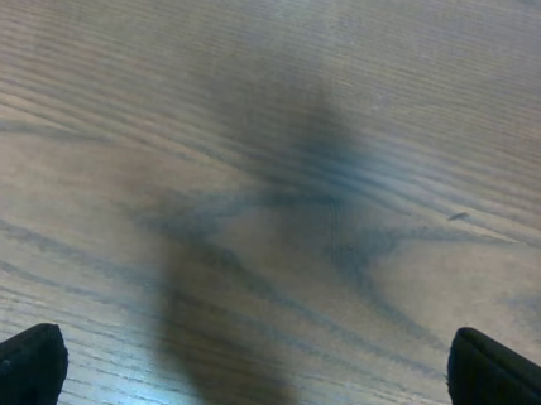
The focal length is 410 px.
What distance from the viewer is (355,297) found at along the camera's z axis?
8.95 inches

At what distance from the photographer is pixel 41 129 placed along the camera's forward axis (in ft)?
0.78

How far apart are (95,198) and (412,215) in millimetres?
184

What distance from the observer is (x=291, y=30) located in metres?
0.27

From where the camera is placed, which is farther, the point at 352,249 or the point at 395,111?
the point at 395,111

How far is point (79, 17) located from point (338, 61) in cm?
17.2

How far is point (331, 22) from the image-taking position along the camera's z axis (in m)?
0.28

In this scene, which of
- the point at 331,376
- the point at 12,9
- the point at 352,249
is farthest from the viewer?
the point at 12,9

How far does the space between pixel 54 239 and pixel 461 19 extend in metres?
0.30

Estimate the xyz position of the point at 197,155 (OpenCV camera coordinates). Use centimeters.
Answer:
(-4.3, -2.8, 24.2)

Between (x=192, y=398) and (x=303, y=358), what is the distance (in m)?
0.06

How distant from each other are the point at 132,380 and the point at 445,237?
189 millimetres

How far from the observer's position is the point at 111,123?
243mm

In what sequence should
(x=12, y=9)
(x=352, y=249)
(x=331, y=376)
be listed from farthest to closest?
(x=12, y=9) → (x=352, y=249) → (x=331, y=376)

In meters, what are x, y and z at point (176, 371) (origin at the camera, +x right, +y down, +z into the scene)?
(-0.048, 0.087, 0.207)

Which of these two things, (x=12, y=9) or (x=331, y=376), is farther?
(x=12, y=9)

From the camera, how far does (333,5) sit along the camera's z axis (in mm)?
284

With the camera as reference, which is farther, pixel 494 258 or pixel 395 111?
pixel 395 111

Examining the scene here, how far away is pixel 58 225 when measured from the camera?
22.2 centimetres

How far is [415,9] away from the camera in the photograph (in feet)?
0.95

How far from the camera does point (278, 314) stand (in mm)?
221

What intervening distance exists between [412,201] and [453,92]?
8.3 cm

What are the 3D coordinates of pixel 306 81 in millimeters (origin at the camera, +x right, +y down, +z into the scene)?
(23, -78, 264)
